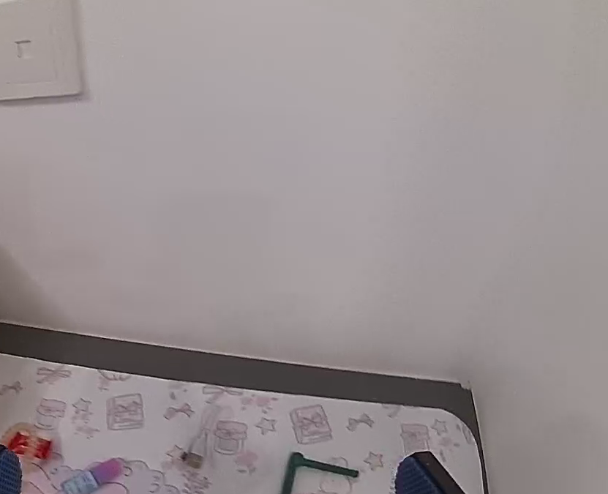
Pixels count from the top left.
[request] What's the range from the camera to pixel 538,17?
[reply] 271 millimetres
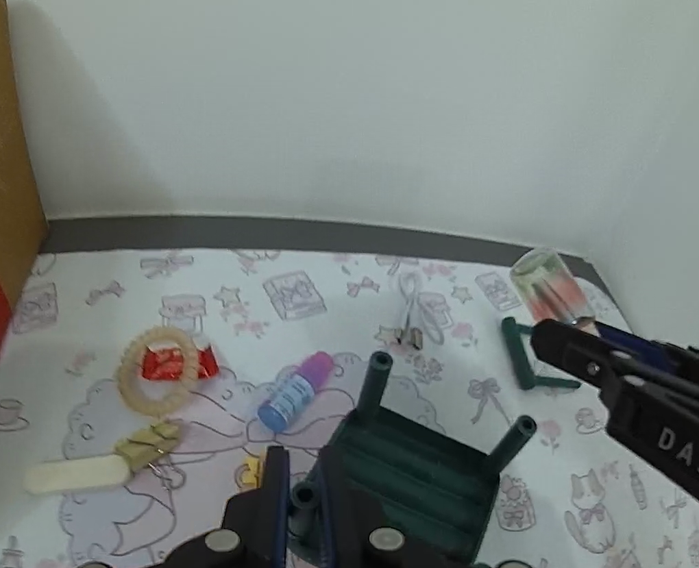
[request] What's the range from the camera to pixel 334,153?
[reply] 333 millimetres
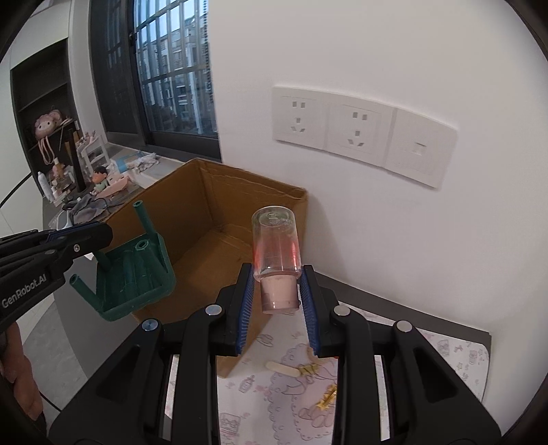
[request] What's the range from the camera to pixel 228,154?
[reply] 394 millimetres
